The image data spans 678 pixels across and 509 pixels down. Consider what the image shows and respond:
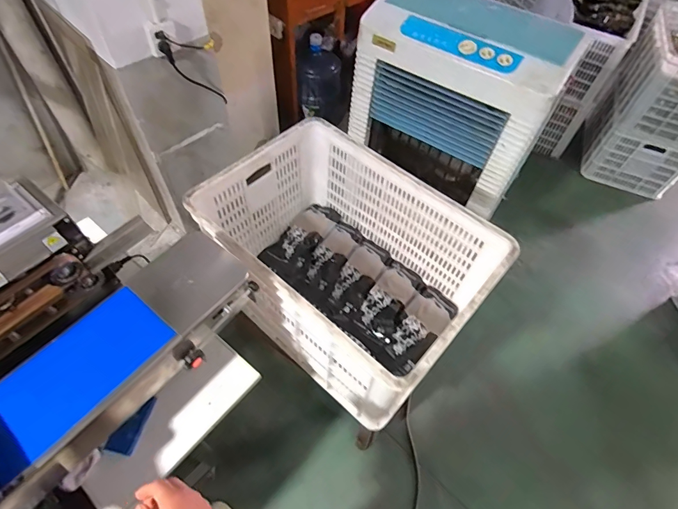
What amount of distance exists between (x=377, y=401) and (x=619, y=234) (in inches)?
72.15

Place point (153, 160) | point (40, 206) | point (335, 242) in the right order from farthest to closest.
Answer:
point (153, 160), point (335, 242), point (40, 206)

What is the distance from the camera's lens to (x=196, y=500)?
426 millimetres

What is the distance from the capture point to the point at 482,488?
1326 mm

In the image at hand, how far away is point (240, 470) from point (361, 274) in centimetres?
75.0

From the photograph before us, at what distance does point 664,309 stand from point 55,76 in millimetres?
2761

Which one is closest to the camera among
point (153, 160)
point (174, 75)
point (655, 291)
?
point (174, 75)

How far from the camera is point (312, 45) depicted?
206.2 cm

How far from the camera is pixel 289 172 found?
1089 millimetres

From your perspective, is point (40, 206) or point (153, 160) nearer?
point (40, 206)

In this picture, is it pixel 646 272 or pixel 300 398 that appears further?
pixel 646 272

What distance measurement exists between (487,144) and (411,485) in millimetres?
1130

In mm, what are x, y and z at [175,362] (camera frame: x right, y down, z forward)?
(-272, 181, 662)

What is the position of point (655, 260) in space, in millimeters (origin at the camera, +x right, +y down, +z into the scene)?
(1499, 29, 1878)

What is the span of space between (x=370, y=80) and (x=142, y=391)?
1.162 meters

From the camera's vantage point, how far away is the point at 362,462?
131.5cm

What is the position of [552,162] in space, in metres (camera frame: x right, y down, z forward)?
(1.249, -0.540, 2.318)

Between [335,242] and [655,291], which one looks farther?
[655,291]

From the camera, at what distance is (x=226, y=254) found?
68.6 centimetres

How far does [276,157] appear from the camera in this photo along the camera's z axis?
1.010 metres

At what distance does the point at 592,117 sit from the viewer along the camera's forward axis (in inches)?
91.36

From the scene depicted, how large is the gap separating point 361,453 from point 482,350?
22.99 inches

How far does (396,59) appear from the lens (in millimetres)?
1263
